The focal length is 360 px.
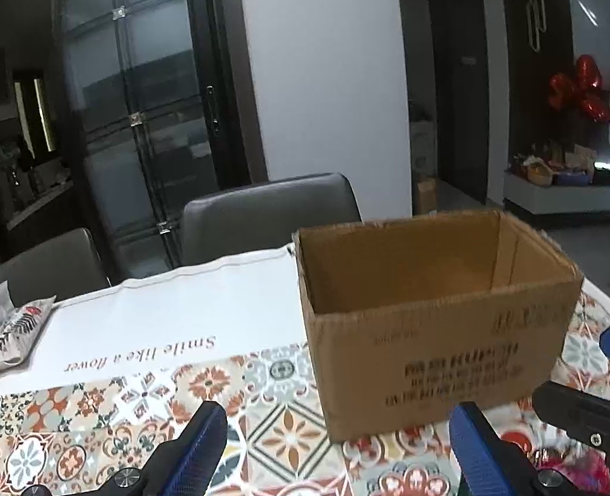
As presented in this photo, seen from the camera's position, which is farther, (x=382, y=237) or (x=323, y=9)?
(x=323, y=9)

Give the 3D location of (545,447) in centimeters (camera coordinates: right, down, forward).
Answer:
(20.9, 16.5, 22.3)

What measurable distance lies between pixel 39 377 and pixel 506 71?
9.290 ft

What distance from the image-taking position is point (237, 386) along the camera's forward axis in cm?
38.5

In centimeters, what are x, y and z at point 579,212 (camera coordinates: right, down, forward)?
(196.8, -36.2, 204.9)

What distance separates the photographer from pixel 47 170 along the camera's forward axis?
2680mm

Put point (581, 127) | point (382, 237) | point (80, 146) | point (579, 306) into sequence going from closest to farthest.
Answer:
point (382, 237), point (579, 306), point (80, 146), point (581, 127)

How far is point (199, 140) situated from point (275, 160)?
343 mm

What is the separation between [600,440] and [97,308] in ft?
2.430

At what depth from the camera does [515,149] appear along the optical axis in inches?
87.57

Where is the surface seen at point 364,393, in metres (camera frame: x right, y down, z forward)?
(0.046, 0.112, 0.259)

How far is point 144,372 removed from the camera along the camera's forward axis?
0.429 m

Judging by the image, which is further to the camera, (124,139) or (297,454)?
(124,139)

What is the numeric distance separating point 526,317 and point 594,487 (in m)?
0.161

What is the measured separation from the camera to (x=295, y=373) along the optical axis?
0.390m

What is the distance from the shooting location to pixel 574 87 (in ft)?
6.177

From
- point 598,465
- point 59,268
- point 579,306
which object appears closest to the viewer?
point 598,465

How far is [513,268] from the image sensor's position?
343 mm

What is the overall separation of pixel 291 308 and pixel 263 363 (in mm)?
112

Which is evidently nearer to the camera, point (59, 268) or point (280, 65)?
point (59, 268)

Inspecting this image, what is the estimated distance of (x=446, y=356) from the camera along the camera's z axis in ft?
0.810

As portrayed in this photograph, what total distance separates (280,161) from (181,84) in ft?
1.769

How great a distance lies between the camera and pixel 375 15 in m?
1.174
